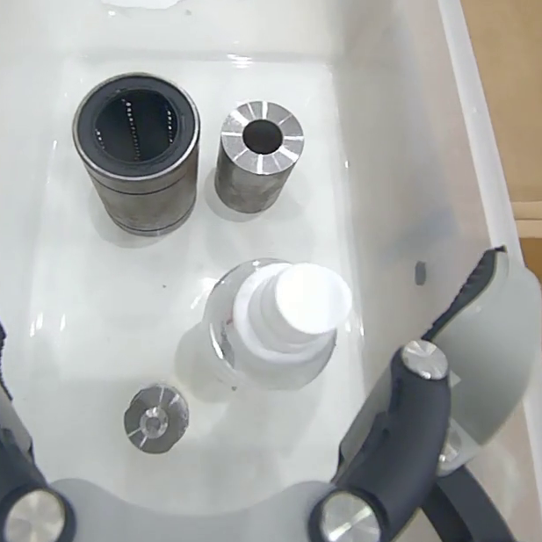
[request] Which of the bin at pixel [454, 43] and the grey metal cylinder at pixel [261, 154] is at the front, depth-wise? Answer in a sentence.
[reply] The bin at pixel [454, 43] and the grey metal cylinder at pixel [261, 154] differ in depth, and the closer of them is the bin.
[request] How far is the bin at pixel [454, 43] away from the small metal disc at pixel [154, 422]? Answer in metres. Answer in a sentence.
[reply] The bin at pixel [454, 43] and the small metal disc at pixel [154, 422] sit about 0.182 m from each other.
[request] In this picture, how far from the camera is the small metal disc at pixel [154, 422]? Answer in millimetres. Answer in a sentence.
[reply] The small metal disc at pixel [154, 422] has a depth from the camera of 155 mm.
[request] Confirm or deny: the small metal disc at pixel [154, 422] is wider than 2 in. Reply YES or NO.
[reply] NO
